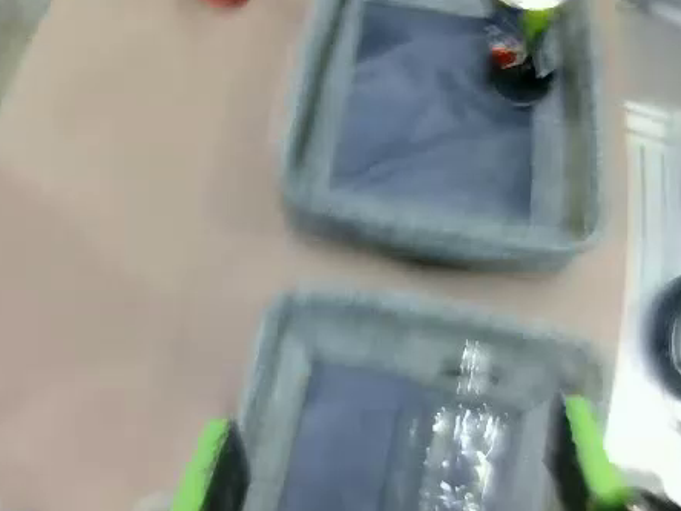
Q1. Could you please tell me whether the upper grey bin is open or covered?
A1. The upper grey bin is open.

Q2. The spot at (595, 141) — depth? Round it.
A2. approximately 0.37 m

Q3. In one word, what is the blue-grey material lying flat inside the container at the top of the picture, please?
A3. Cloth

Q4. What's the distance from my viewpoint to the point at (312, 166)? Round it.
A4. approximately 0.43 m

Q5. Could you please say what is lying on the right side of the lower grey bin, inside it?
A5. A clear, shiny object is in the lower grey bin.

